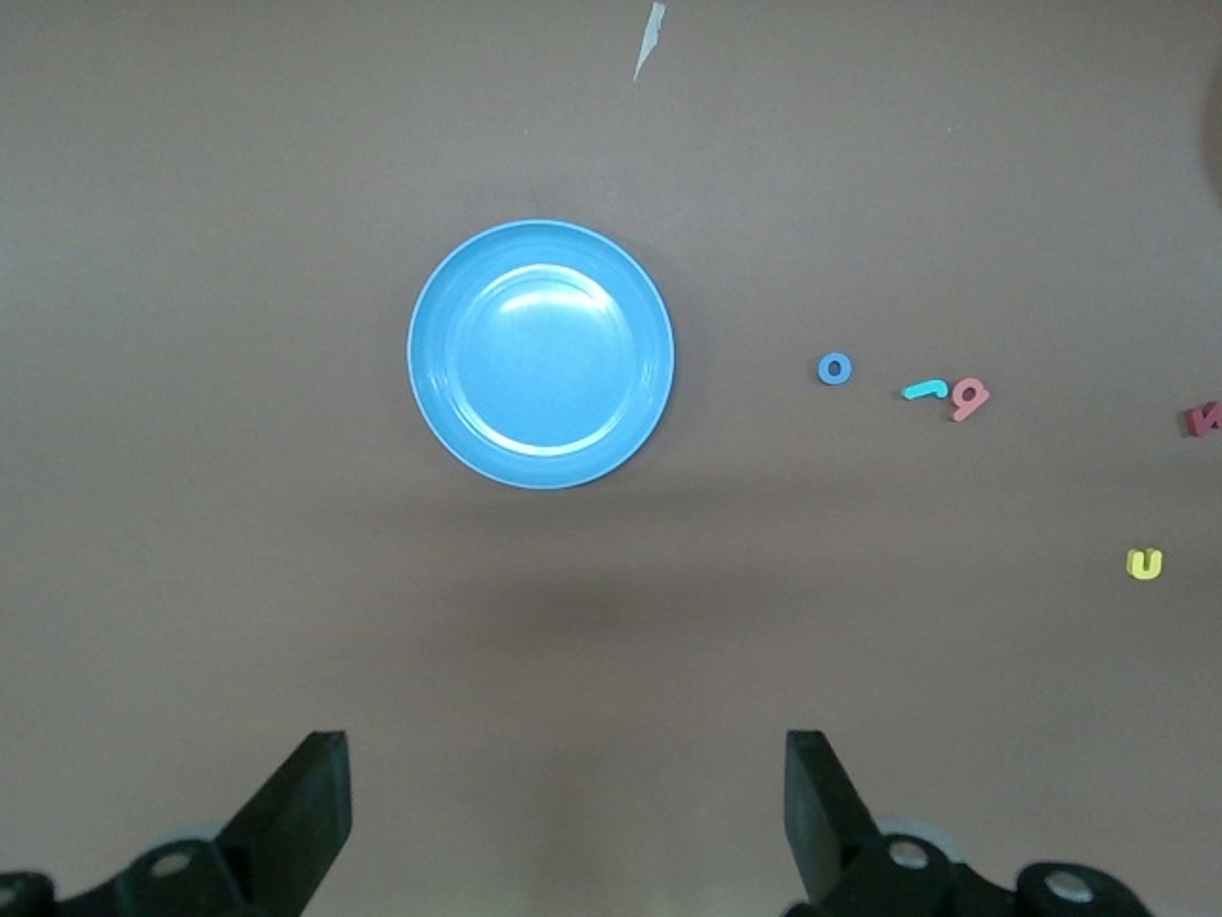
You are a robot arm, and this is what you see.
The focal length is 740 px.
<question>I need the width of the blue plate. [millimeters] Answer in JSON.</question>
<answer>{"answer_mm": 198}</answer>
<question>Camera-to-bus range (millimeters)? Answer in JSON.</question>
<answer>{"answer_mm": null}</answer>
